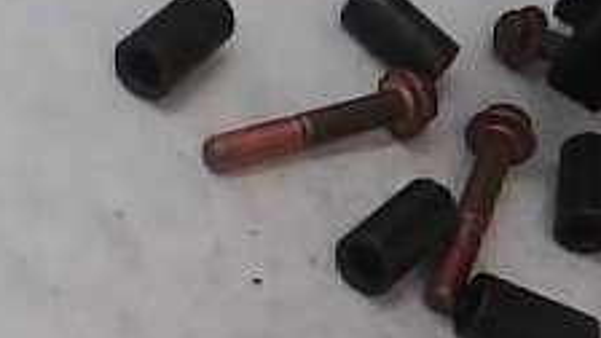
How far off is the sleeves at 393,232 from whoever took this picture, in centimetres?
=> Roughly 32.5 cm.
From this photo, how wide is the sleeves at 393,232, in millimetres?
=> Roughly 18 mm.
